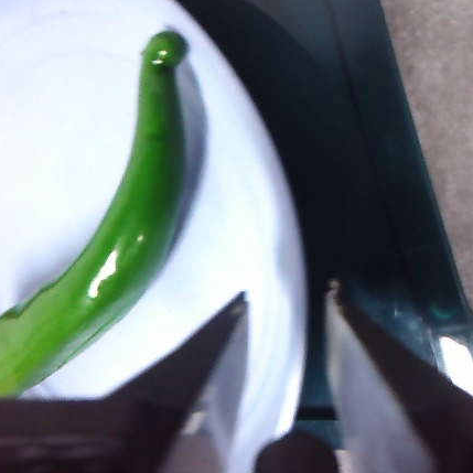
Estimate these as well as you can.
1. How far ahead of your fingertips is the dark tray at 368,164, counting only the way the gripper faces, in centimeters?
1.5 cm
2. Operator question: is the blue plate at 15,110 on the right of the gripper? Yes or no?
No
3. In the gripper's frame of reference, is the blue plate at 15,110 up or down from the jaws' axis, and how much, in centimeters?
Up 3.9 cm
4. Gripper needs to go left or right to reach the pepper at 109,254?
Left
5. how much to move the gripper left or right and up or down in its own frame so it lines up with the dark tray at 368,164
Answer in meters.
Right 0.022 m, up 0.035 m
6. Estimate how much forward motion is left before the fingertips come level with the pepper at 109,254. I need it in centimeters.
1.8 cm
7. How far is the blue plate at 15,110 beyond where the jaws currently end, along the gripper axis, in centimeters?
7.4 cm
